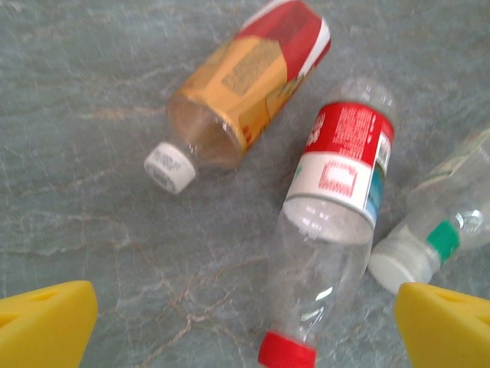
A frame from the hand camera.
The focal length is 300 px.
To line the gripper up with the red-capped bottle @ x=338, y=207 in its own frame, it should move 58 mm to the right and 24 mm down.
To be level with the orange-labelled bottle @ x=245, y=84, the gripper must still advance 135 mm.
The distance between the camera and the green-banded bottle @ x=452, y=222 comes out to 220 mm.
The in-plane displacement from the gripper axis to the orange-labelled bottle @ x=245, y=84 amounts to 1 mm to the left and 45 mm up.
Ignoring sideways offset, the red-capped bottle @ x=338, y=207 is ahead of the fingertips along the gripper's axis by 96 mm.
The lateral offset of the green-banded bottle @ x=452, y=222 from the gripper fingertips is 153 mm to the right.
